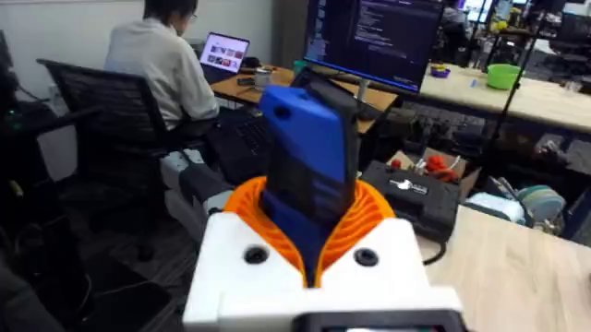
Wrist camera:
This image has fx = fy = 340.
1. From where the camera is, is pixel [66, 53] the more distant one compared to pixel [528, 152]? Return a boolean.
false
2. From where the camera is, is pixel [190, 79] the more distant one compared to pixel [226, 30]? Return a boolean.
false
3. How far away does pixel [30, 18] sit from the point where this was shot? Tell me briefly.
Around 1.70 metres.
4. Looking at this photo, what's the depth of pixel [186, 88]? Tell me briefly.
The camera is 1.50 metres from pixel [186, 88].
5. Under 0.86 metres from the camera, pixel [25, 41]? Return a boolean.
false
